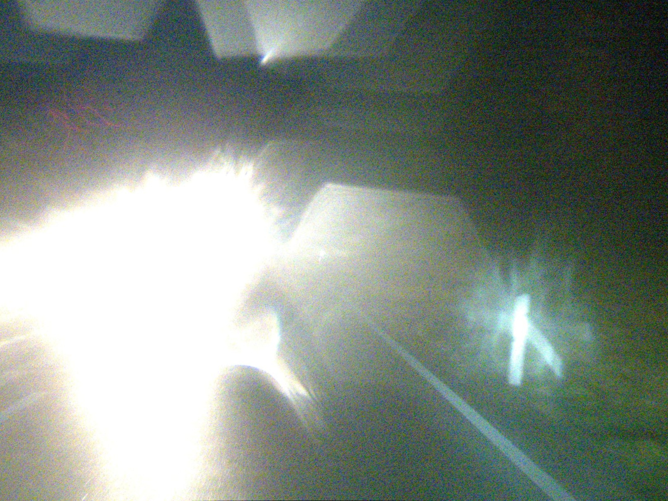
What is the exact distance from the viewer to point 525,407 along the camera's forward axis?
12.2 meters

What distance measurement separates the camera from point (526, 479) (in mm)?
8702

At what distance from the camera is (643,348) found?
16132mm

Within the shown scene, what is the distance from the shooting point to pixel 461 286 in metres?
33.7

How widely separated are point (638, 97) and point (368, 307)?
6.58 meters

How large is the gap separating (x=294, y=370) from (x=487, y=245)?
80.4 ft

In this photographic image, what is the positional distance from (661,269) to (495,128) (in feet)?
64.7

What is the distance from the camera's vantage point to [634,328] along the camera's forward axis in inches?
695

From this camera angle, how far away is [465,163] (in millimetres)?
48814

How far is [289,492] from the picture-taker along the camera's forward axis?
816 cm

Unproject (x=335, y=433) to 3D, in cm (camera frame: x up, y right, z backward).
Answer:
(-134, 1, -1053)

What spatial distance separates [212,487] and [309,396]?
4674mm

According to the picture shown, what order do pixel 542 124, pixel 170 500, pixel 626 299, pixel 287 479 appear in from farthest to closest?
pixel 542 124, pixel 626 299, pixel 287 479, pixel 170 500

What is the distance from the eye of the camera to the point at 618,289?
2186 cm

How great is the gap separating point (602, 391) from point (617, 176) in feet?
56.5

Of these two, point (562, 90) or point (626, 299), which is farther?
point (562, 90)

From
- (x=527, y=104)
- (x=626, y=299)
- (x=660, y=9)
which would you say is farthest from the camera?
(x=527, y=104)

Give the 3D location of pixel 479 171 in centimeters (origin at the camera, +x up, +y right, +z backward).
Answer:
(246, 457, -4484)

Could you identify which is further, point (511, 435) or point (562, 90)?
point (562, 90)

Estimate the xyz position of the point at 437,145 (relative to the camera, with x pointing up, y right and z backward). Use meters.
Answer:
(3.66, 3.63, -50.11)

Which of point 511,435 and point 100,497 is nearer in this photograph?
point 100,497

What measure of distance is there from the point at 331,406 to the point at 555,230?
2465 cm

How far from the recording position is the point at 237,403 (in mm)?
12319
